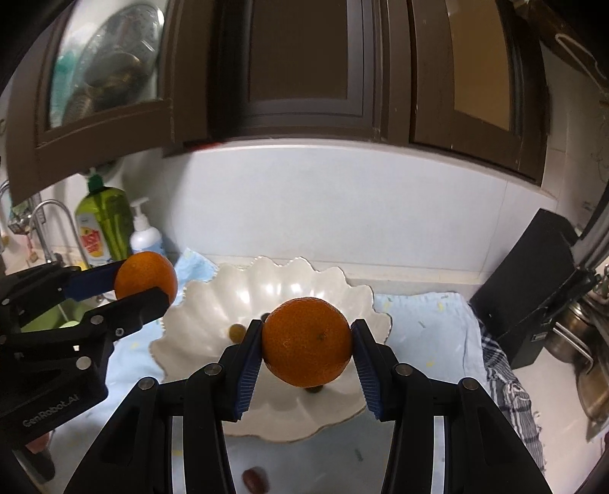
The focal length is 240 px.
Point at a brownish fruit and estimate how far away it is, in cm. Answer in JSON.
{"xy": [305, 333], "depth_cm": 10.1}
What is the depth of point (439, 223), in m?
0.335
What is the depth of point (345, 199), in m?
0.334
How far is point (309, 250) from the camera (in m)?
0.385
